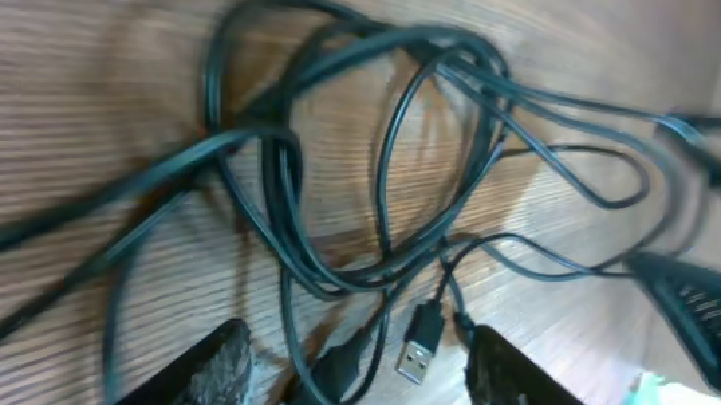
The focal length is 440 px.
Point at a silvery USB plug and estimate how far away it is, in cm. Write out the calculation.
Pixel: (418, 348)
Edge pixels: (408, 379), (435, 299)
Apparent size = sqrt((435 - 408)**2 + (379 - 299)**2) = 84 px
Real size ~ 3.7 cm
Distance = focal length * real size / apparent size = 440 * 3.7 / 84 = 19.4 cm
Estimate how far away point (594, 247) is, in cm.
39.2
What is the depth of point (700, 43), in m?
0.550
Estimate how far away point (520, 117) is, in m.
0.231
